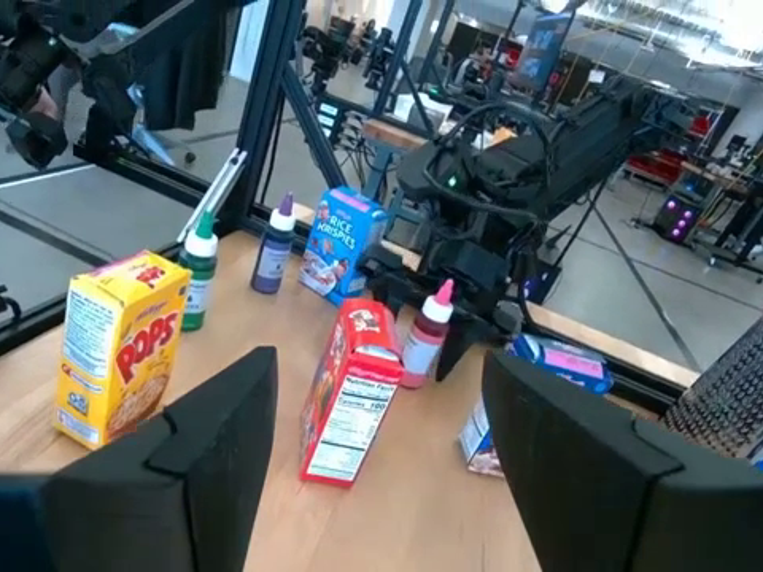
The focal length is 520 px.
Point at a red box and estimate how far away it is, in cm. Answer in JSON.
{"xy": [360, 372], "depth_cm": 33.7}
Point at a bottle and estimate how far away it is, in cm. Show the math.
Position in the image: (278, 237)
Opposite edges: (263, 293), (290, 195)
Apparent span = sqrt((290 - 263)^2 + (293 - 195)^2) = 102 px
Real span ≈ 11.8 cm
Distance = focal length * real span / apparent span = 520 * 11.8 / 102 = 60.2 cm
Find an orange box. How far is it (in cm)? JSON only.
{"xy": [126, 299], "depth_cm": 30.5}
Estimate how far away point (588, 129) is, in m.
0.585
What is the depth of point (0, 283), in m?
1.750
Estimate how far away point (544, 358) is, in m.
0.400
